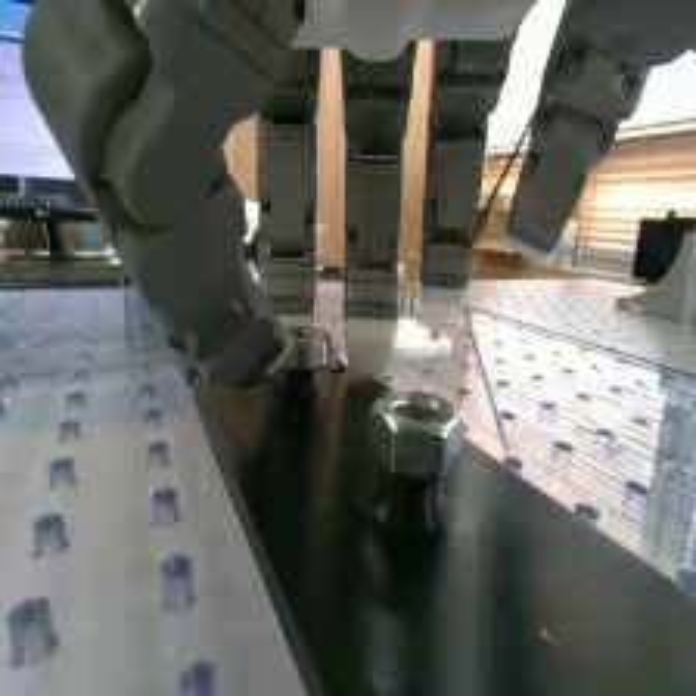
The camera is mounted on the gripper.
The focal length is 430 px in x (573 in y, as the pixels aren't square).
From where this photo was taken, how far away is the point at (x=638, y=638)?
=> about 7.0 cm
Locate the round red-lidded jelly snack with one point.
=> no round red-lidded jelly snack visible
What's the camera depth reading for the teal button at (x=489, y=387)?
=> not in view
